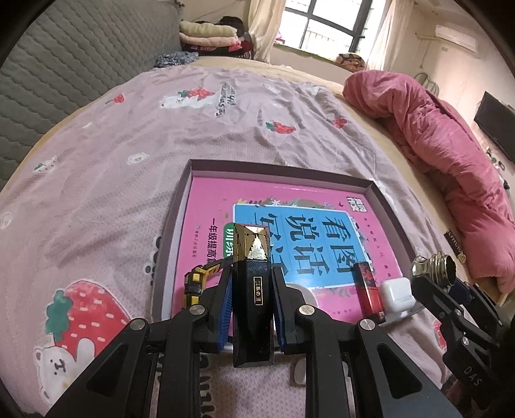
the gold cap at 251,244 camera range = 4.5in
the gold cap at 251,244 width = 0.8in
